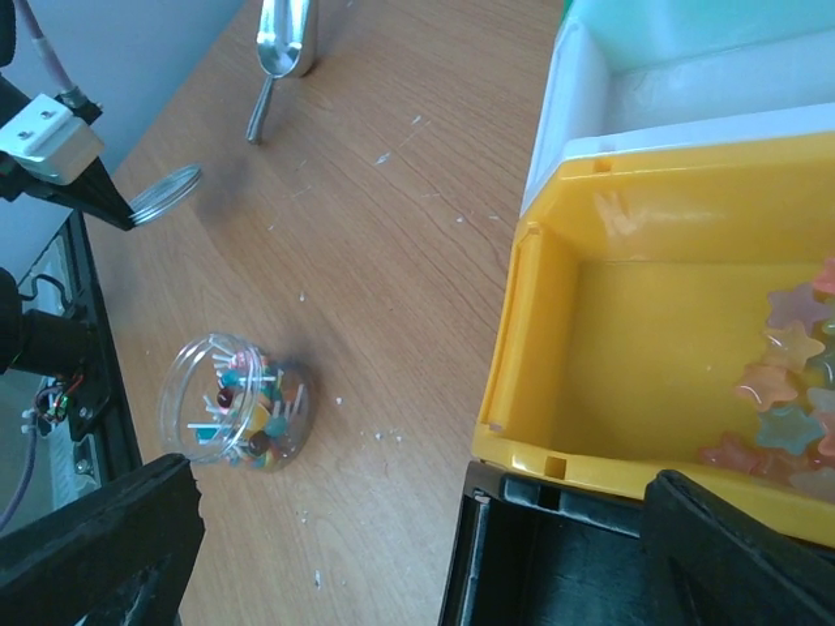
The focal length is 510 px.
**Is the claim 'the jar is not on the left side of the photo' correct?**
no

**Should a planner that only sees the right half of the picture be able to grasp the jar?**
no

